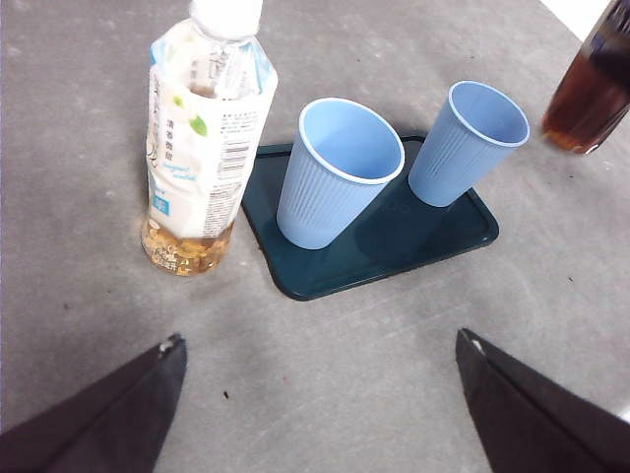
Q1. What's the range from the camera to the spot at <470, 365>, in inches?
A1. Roughly 4.3 inches.

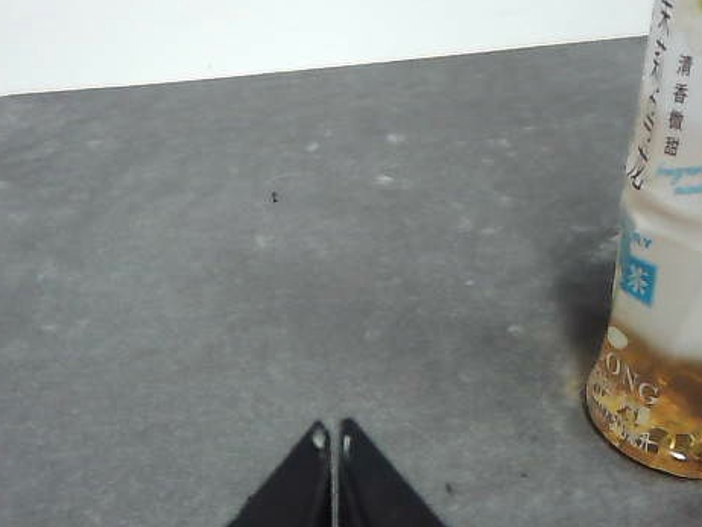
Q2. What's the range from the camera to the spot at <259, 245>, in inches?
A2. Roughly 16.1 inches.

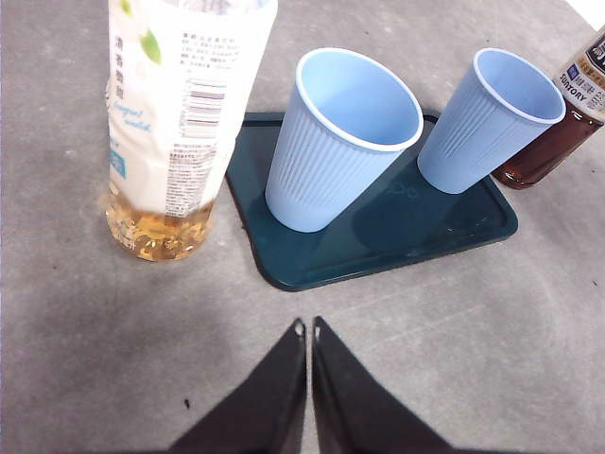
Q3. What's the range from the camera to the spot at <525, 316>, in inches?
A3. Roughly 14.3 inches.

